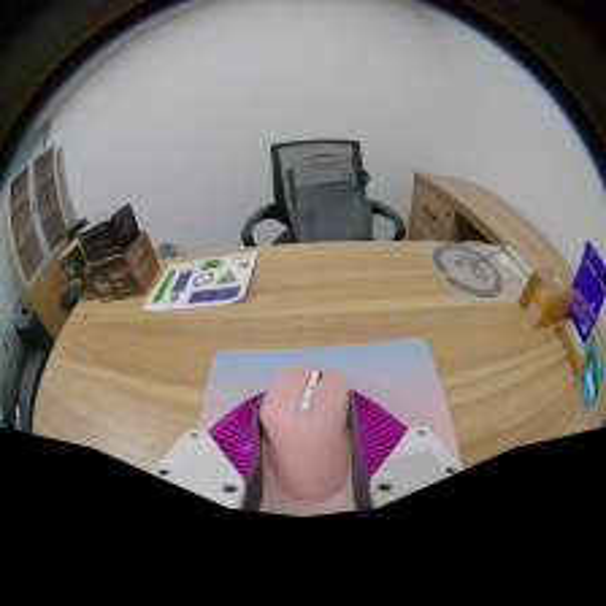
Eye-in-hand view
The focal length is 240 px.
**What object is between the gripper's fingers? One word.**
Mouse

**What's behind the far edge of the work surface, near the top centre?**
It's a dark office chair with a mesh back and armrests.

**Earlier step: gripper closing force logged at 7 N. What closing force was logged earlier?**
7 N

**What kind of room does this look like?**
An office

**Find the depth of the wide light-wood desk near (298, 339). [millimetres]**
289

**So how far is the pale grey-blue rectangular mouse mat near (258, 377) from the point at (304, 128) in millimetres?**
1450

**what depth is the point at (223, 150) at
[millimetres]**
1223

